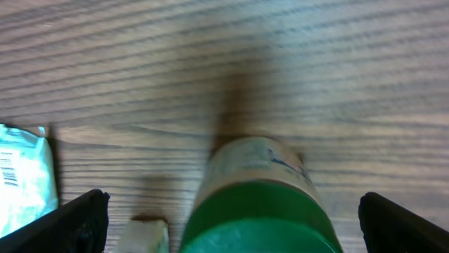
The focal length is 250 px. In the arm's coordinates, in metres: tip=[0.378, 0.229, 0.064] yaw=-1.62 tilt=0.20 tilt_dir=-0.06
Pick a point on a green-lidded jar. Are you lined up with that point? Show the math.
Green-lidded jar: at (258, 214)
Spot straight below the gripper: (239, 204)
Error right in the image ≈ 0.007 m
Error up in the image ≈ 0.004 m
Image right, in the arm's axes = (cos(yaw), sin(yaw)) = (cos(-1.62), sin(-1.62)) = (-0.049, -0.999)
Image up, in the arm's axes = (-sin(yaw), cos(yaw)) = (0.999, -0.049)
Move = error right * image right + error up * image up = 0.007 * (-0.049, -0.999) + 0.004 * (0.999, -0.049) = (0.004, -0.007) m
Target = tip + move = (0.378, 0.229) + (0.004, -0.007) = (0.382, 0.222) m
Length of the move = sqrt(0.004^2 + (-0.007)^2) = 0.008 m
Lined up (within 0.02 m)? 0.008 < 0.02, so yes
